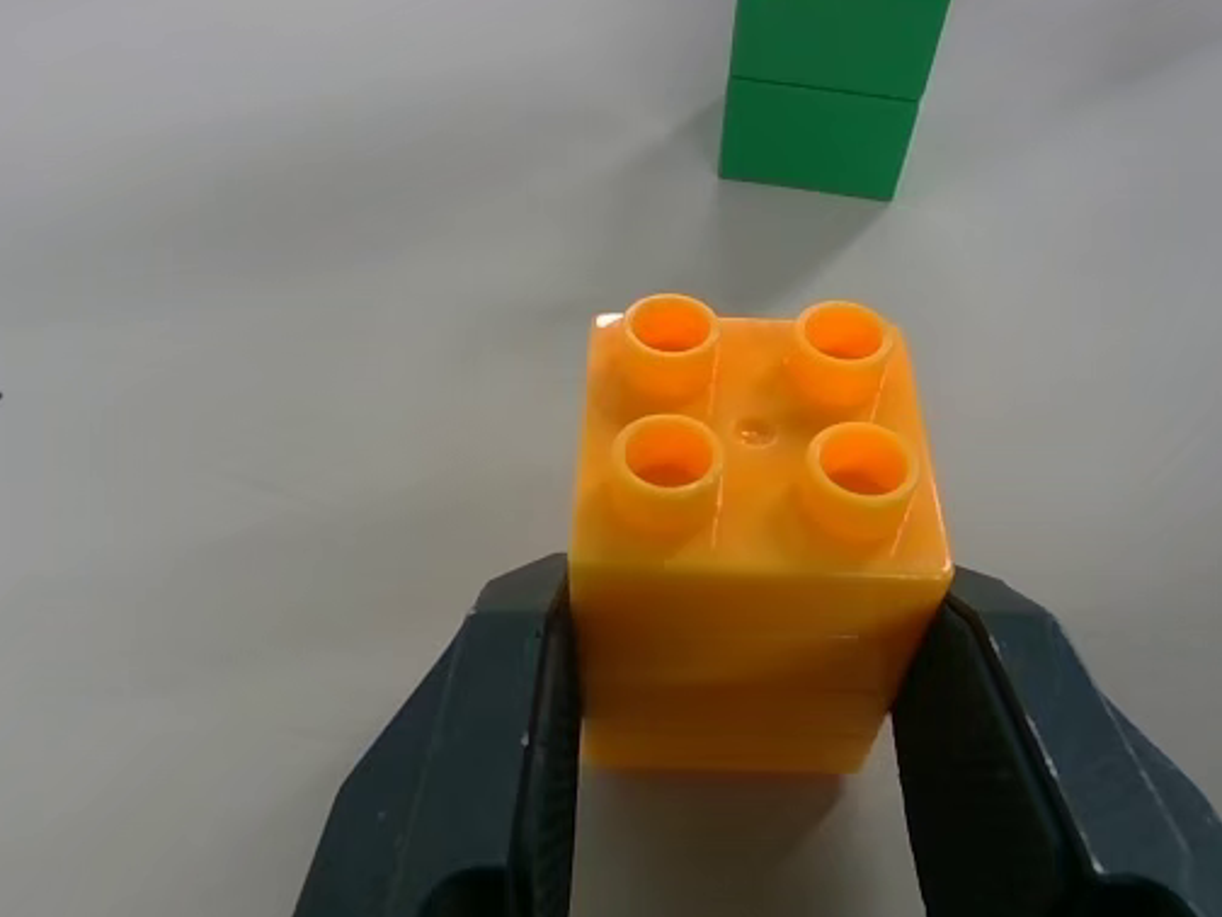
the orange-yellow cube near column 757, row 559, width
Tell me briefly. 3.1 cm, roughly.
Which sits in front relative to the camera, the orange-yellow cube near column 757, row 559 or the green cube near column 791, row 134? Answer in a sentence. The orange-yellow cube is in front.
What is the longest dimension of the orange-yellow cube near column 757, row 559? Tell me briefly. Roughly 4.4 cm.
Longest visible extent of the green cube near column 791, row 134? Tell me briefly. Probably 3.0 cm.
